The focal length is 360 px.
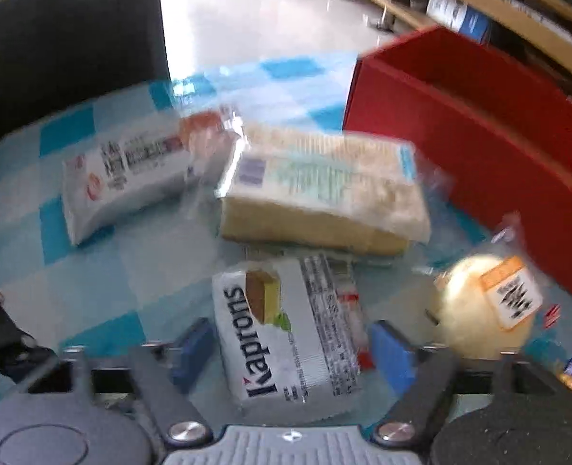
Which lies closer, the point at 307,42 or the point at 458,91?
the point at 458,91

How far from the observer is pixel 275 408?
0.142 m

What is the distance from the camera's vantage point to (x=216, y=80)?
304mm

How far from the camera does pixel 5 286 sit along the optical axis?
0.609 feet

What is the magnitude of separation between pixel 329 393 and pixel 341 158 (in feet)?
0.396

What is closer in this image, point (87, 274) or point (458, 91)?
point (87, 274)

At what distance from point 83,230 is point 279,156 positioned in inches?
5.26

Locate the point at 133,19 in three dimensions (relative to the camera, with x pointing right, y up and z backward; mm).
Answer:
(-145, 203, -272)

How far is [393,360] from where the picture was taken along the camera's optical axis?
0.100 metres

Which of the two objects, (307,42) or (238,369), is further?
(307,42)

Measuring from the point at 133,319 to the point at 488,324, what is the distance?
0.609 ft

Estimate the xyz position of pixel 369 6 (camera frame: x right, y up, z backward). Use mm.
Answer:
(334, 919, -1210)

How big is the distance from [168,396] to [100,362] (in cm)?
2.8

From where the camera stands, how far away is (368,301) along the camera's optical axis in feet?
0.625

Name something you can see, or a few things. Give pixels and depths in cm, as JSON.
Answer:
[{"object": "dark cabinet", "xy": [30, 54], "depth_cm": 23.9}, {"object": "red box", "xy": [508, 160], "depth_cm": 17.8}, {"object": "white bread packet", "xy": [124, 179], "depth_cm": 21.2}, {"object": "wrapped cake loaf", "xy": [321, 193], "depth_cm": 17.2}, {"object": "round bun", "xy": [488, 307], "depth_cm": 14.7}]

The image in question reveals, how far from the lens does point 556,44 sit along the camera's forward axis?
53.7cm

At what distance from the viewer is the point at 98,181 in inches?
8.28

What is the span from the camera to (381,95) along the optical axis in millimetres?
212
